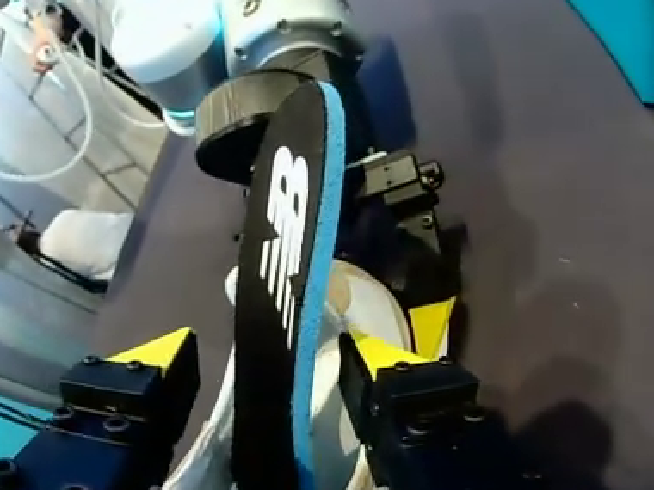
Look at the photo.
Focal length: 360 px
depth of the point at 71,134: 67.8 inches
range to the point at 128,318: 15.6 inches
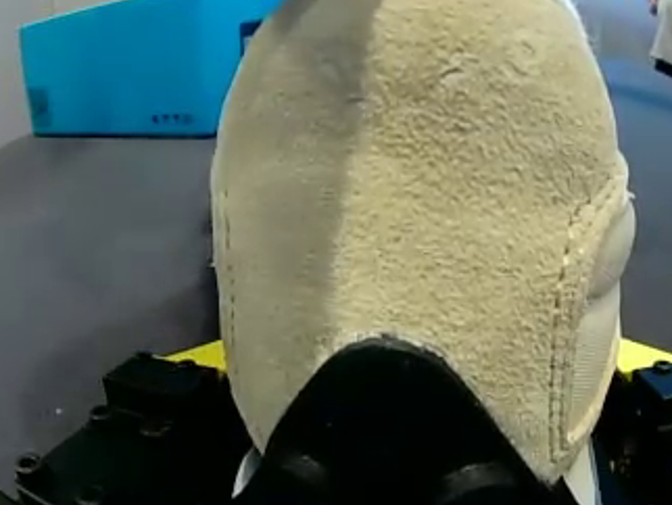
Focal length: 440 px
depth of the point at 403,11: 2.5 inches
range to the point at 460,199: 2.6 inches
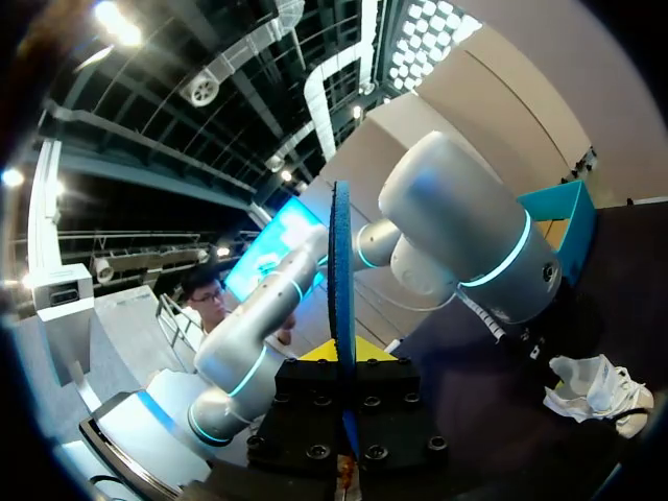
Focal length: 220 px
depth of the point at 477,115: 58.8 inches
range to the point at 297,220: 67.0 inches
